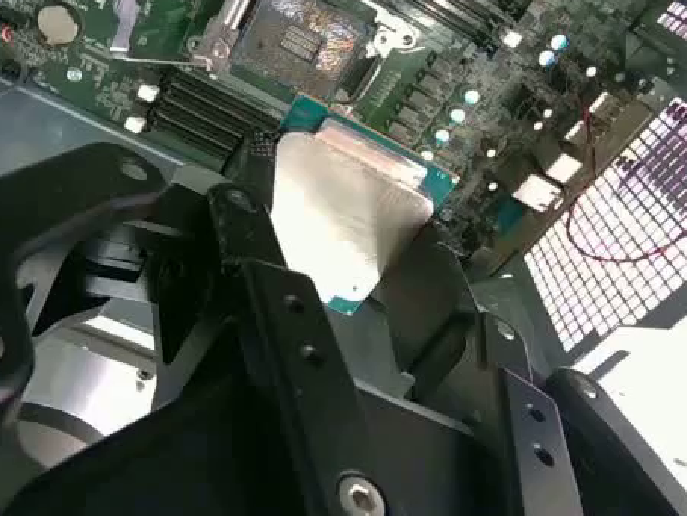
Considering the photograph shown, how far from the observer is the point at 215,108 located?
324 millimetres

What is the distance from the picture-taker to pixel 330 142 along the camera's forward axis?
143mm

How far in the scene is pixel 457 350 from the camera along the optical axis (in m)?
0.12

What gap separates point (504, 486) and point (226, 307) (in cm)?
4.5

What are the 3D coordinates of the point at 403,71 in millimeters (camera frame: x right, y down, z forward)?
(31, -98, 317)

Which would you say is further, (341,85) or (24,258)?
(341,85)

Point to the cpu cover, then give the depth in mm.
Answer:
[130, 3], 241 mm

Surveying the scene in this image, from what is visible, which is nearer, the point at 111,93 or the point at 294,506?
the point at 294,506

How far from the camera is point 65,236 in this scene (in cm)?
8.2

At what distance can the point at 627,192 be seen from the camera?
0.30m

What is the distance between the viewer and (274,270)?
91mm

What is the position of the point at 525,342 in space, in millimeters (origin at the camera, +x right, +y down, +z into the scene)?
(89, 42, 304)

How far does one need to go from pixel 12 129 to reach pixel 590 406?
0.920 feet

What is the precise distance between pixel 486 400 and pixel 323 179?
6.6 cm

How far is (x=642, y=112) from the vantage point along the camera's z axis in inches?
12.08

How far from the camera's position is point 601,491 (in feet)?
0.34

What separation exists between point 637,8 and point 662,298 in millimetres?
150

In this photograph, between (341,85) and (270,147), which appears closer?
(270,147)
